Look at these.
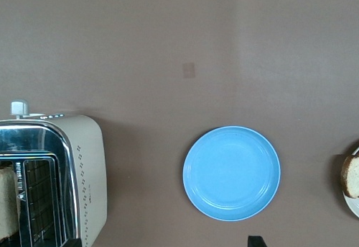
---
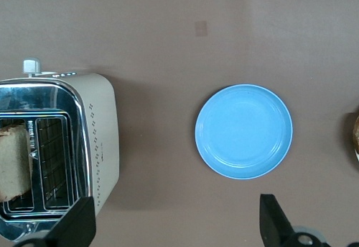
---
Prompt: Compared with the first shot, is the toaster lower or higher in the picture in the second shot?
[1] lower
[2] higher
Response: [2] higher

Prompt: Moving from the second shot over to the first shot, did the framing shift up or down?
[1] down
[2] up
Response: [2] up

